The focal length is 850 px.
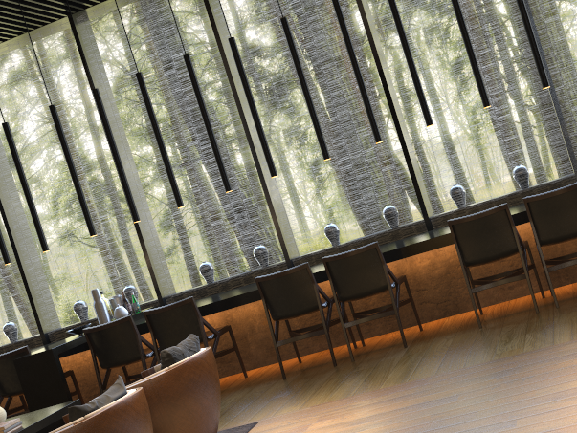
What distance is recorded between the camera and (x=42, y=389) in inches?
275

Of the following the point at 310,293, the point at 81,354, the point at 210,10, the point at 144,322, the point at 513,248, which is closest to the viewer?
the point at 513,248

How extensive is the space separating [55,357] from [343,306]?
234 cm

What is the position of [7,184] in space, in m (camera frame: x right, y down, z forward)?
(-3.09, -0.35, 9.68)

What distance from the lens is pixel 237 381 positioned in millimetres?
7232

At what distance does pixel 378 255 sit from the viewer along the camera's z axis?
6.40m

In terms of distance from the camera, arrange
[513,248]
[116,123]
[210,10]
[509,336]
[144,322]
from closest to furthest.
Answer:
[509,336], [513,248], [144,322], [210,10], [116,123]

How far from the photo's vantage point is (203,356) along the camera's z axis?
191 inches

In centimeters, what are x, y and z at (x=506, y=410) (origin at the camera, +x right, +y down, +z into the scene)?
(103, 92, 392)

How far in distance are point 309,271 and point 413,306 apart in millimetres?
925

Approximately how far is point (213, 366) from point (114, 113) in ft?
16.7

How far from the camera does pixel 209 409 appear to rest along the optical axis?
4.83 meters

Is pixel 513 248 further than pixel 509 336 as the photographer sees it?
Yes

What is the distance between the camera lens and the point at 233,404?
6285 millimetres

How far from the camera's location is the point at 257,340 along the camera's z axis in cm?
757

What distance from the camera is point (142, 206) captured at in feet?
30.2

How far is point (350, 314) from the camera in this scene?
7.29 meters

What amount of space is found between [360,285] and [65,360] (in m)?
3.25

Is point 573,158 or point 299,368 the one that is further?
point 573,158

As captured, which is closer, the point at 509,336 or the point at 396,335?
the point at 509,336

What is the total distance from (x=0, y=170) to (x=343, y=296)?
491 centimetres

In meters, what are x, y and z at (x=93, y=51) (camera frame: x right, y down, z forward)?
(-2.06, -1.75, 9.22)

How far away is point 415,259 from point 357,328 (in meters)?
0.76
